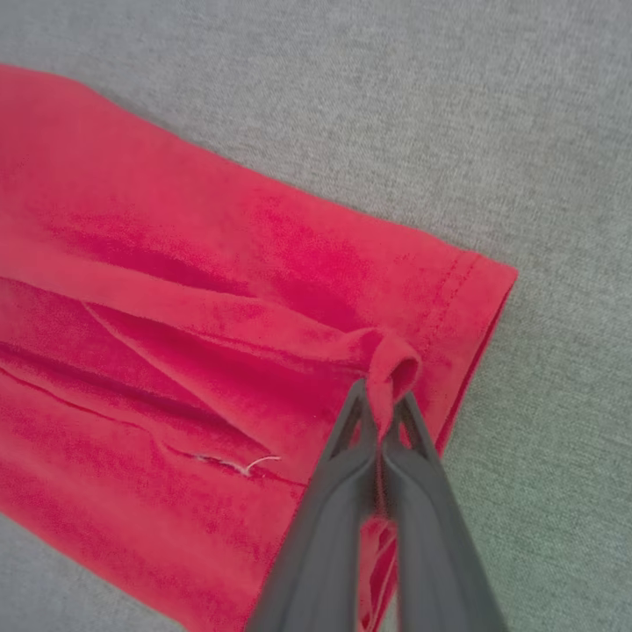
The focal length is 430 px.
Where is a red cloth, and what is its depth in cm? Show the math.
Location: (76, 264)
Opposite edges: (6, 514), (168, 132)
Size in pixels = √((168 - 6)² + (514 - 132)²) = 415 px
Actual size ≈ 15.4 cm
Depth = focal length × actual size / size in pixels = 430 × 15.4 / 415 = 16.0 cm
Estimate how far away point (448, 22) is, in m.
0.155
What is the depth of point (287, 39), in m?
0.164
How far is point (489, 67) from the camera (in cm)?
15.0
